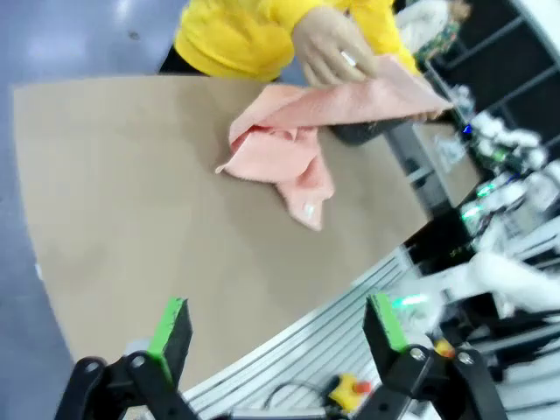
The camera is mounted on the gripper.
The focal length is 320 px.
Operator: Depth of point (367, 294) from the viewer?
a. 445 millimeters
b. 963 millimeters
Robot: b.
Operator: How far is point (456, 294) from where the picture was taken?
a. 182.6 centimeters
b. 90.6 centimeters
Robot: b.
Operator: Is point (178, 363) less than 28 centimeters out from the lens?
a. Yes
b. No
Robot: a.
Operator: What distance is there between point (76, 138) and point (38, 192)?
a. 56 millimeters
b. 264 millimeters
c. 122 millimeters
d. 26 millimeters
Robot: c.
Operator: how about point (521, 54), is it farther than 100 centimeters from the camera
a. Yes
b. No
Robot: a.
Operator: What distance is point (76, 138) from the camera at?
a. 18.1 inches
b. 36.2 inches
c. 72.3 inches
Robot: a.
